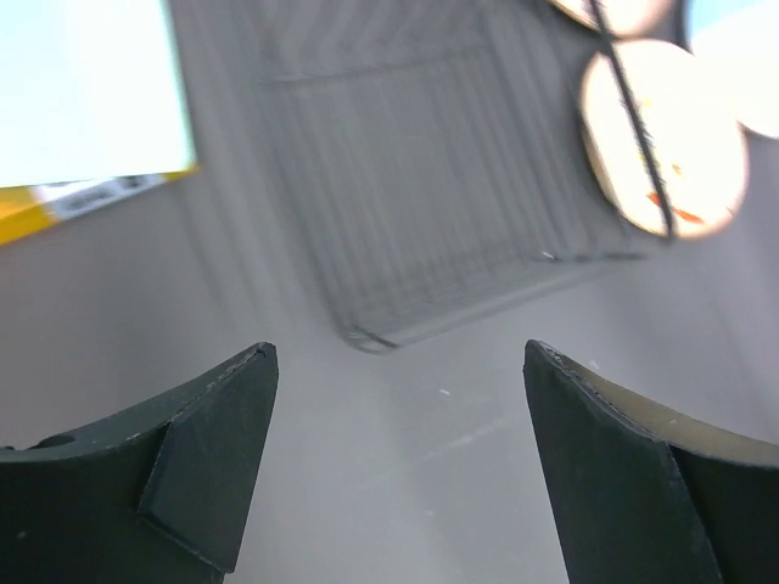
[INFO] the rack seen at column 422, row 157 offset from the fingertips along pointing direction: 10.4 in.
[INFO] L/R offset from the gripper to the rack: Right by 0.8 in.
